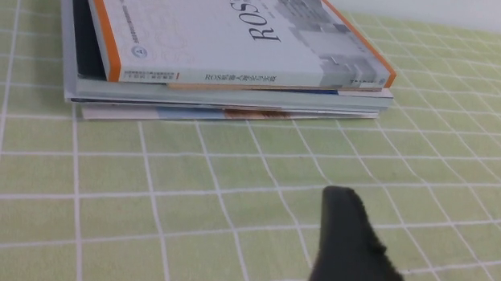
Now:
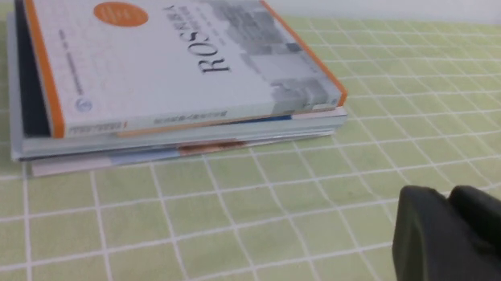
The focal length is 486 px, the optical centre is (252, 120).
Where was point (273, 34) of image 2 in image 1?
[321, 15]
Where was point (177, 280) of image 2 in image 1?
[221, 229]
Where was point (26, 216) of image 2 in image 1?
[75, 153]
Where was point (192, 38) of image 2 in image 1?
[242, 9]
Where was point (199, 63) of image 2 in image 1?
[250, 30]
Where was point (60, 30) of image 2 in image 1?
out of view
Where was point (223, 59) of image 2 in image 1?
[272, 30]
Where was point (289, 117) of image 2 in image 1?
[336, 92]
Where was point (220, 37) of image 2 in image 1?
[270, 11]
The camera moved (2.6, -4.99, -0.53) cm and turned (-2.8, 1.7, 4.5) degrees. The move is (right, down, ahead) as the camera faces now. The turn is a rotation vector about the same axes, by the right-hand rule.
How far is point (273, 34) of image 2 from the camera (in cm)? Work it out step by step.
Same point in image 1: (321, 15)
Lens distortion: small
Corrected for the turn = (321, 15) rotated by (2.8, -1.7, -4.5) degrees = (298, -14)
Disparity in y = -14 - 34 = -48 px
Pixels from centre = -14 - 120 = -134 px
Depth = (focal length · move down - pixels from centre · move ahead) / disparity = (486 · (-4.99) - (-134) · (-0.53)) / (-48) = (-2425.14 - 71.02) / (-48) = -2496.16 / (-48) = 52.0 cm
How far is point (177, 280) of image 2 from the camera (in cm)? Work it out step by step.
Same point in image 1: (221, 229)
Lens distortion: small
Corrected for the turn = (221, 229) rotated by (2.8, -1.7, -4.5) degrees = (215, 207)
Disparity in y = 207 - 280 = -73 px
Pixels from centre = 207 - 120 = 87 px
Depth = (focal length · move down - pixels from centre · move ahead) / disparity = (486 · (-4.99) - 87 · (-0.53)) / (-73) = (-2425.14 - (-46.11)) / (-73) = -2379.03 / (-73) = 32.6 cm
